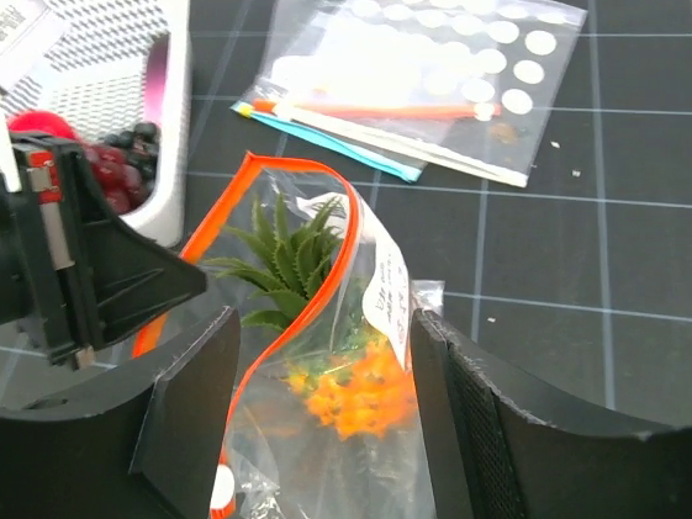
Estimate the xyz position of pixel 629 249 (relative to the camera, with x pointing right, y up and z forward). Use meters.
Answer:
(0.245, 0.008, 0.422)

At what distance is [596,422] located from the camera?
0.243 feet

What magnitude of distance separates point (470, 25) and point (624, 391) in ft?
1.354

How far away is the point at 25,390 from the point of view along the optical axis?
0.430 m

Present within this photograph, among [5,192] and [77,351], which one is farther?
[77,351]

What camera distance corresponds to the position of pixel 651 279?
0.408 metres

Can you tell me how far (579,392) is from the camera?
0.376 meters

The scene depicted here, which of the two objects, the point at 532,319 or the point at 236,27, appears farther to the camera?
the point at 236,27

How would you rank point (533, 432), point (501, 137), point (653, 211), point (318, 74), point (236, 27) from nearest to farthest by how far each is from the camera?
point (533, 432) → point (653, 211) → point (501, 137) → point (318, 74) → point (236, 27)

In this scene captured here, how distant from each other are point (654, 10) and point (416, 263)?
40.2 cm

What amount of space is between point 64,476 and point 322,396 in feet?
0.850

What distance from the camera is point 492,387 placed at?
9.0cm

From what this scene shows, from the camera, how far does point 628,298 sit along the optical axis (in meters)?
0.404

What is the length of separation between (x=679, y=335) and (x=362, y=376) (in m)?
0.270

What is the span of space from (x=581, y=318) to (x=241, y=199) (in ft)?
0.957

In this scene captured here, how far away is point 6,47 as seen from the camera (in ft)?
0.552

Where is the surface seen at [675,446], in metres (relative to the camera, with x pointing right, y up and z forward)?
(0.027, -0.016, 0.040)

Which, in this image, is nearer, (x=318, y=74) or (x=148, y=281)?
(x=148, y=281)

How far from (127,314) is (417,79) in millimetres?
408

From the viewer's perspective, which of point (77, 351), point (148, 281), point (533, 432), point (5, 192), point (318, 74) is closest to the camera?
point (533, 432)

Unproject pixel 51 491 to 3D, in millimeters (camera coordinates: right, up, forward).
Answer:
(-34, -27, 54)

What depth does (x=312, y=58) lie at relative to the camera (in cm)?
56.2

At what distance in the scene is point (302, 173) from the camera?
0.915ft
